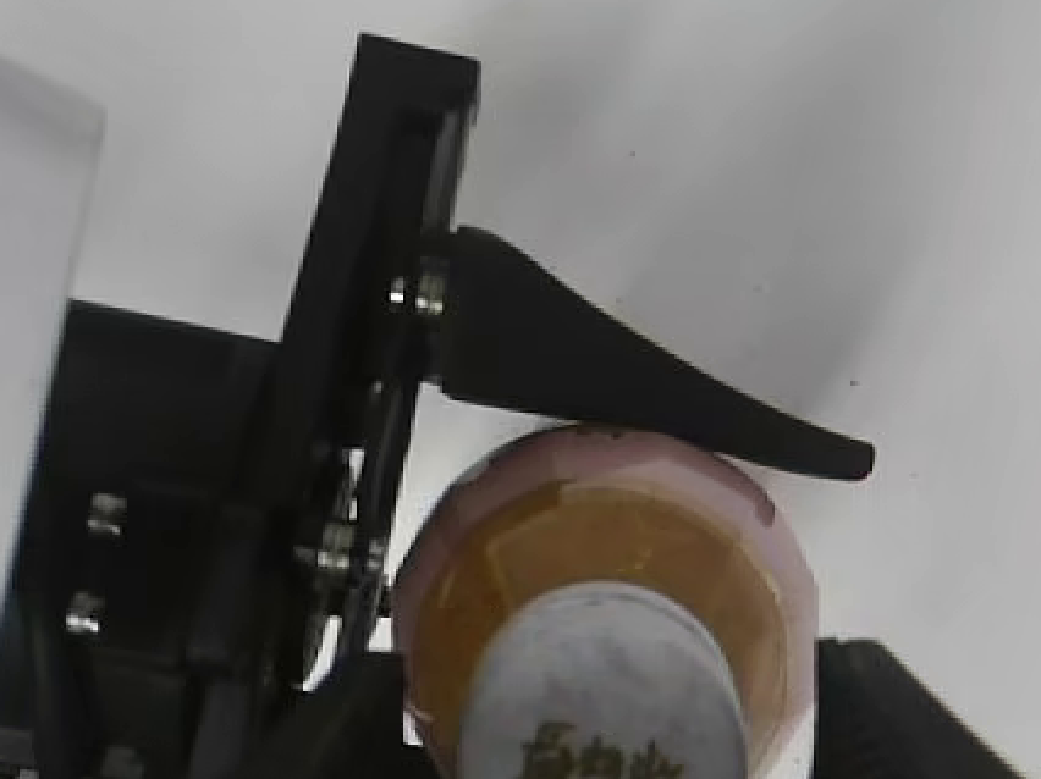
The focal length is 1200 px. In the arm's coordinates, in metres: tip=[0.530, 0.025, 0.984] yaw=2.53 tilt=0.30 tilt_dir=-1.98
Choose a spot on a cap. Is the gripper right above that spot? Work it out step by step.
Cap: pixel (599, 743)
Going straight down, the gripper lands at: (609, 737)
Gap right in the image ~ -0.001 m
Gap up in the image ~ 0.001 m
Image right, in the arm's axes = (cos(yaw), sin(yaw)) = (cos(2.53), sin(2.53)) = (-0.819, 0.574)
Image up, in the arm's axes = (-sin(yaw), cos(yaw)) = (-0.574, -0.819)
Move = gap right * image right + gap up * image up = -0.001 * (-0.819, 0.574) + 0.001 * (-0.574, -0.819) = (0.000, -0.001) m
New position = tip + move = (0.530, 0.025) + (0.000, -0.001) = (0.530, 0.024) m
Length of the move = sqrt(0.000**2 + (-0.001)**2) = 0.001 m
Lined up (within 0.02 m)? 0.001 < 0.02, so yes
